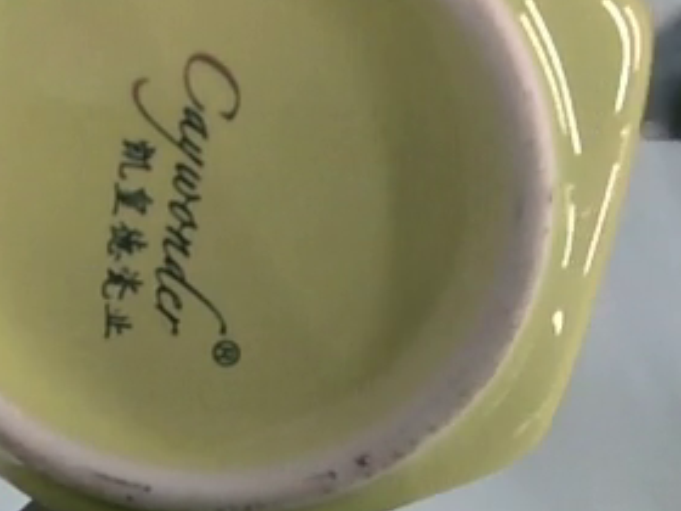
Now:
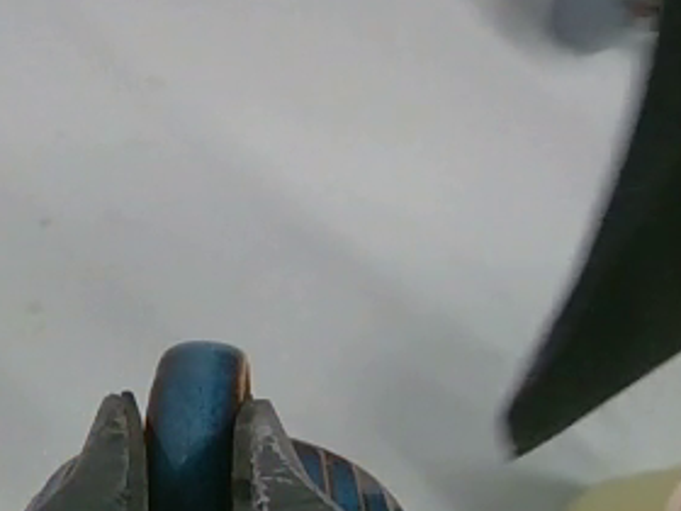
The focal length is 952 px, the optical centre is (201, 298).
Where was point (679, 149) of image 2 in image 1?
moved
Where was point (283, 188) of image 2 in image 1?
hidden
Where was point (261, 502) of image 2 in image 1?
on the gripper
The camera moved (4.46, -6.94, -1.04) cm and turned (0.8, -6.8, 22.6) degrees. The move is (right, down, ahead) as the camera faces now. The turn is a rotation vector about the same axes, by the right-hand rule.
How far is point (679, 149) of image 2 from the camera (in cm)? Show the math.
In image 1: it moved, so can't triangulate
Depth by eye ≈ 20.0 cm
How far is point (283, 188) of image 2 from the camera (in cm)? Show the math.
In image 1: hidden, so can't triangulate
Depth by eye ≈ 52.8 cm
